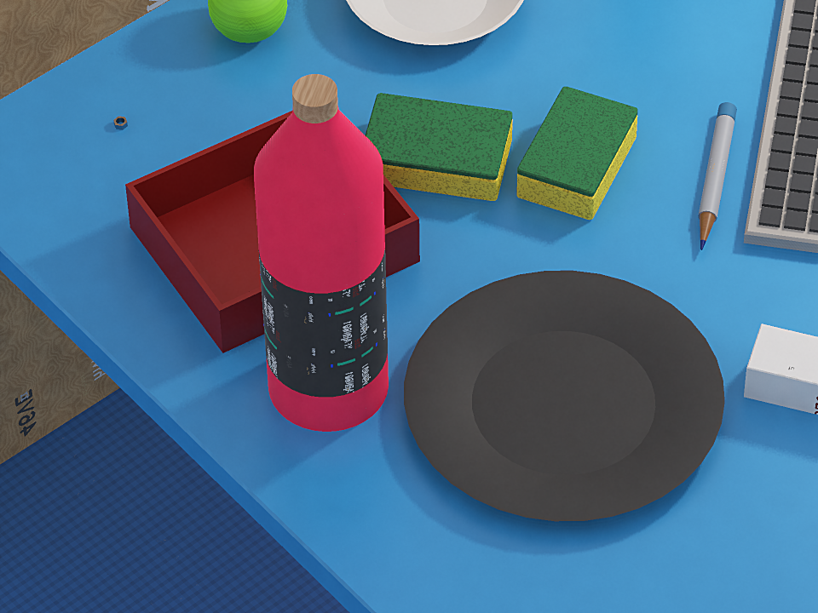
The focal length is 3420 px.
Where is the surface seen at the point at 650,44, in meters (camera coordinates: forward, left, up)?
(2.716, -0.192, 0.208)

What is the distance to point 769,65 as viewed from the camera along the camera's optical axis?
2700 millimetres

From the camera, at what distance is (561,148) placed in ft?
8.531

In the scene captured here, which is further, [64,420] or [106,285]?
[64,420]

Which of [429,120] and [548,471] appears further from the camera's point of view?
[429,120]

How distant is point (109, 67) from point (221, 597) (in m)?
0.727

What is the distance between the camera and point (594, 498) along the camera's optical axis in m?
2.414

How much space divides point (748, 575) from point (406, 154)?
1.450 feet

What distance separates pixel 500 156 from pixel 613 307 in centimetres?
15.8

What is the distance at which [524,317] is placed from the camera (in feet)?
8.285

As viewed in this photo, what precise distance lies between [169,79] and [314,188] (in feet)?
1.456

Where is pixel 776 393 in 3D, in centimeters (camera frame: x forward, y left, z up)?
(247.1, -26.6, -6.3)

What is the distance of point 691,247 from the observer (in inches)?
101.54

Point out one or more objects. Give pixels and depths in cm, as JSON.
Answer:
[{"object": "plate", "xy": [564, 395], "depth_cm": 248.4}, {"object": "bottle", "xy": [322, 264], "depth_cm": 232.8}]

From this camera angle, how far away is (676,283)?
255.6cm

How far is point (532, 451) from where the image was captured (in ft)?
8.042

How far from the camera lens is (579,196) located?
101.56 inches

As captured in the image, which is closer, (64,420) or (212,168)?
(212,168)
